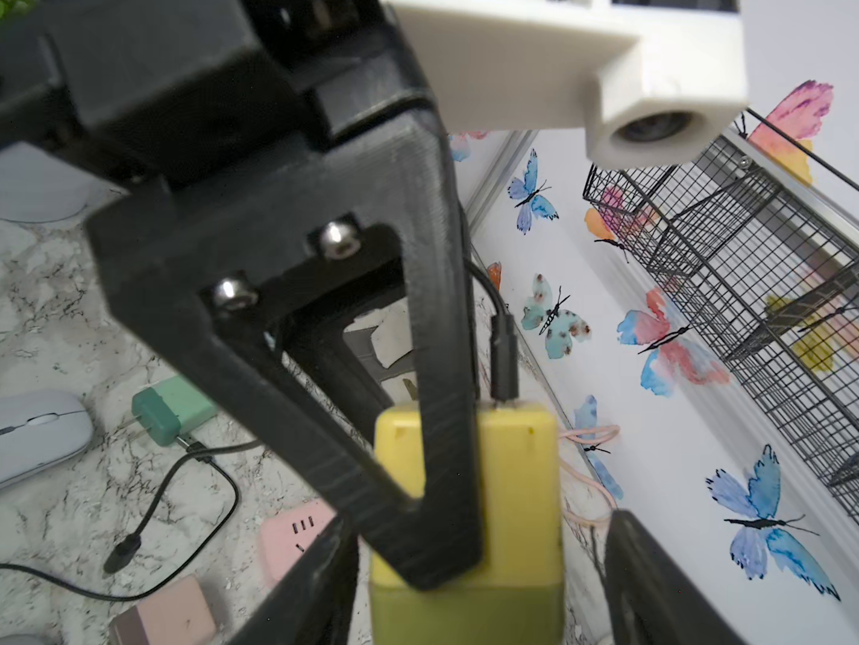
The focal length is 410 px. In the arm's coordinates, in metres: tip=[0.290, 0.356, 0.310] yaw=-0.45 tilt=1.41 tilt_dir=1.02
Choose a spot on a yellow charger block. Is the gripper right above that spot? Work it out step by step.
Yellow charger block: at (494, 612)
Spot straight below the gripper: (473, 538)
Gap right in the picture ≈ -0.001 m
Gap up in the picture ≈ -0.017 m
Picture right, in the arm's axes = (cos(yaw), sin(yaw)) = (cos(-0.45), sin(-0.45)) = (0.900, -0.435)
Picture up, in the arm's axes = (-sin(yaw), cos(yaw)) = (0.435, 0.900)
Move = gap right · picture right + gap up · picture up = -0.001 · (0.900, -0.435) + (-0.017) · (0.435, 0.900) = (-0.008, -0.015) m
New position = tip + move = (0.290, 0.356) + (-0.008, -0.015) = (0.282, 0.341) m
Length of the move = √((-0.008)² + (-0.015)²) = 0.017 m
Lined up (within 0.02 m)? 0.017 < 0.02, so yes
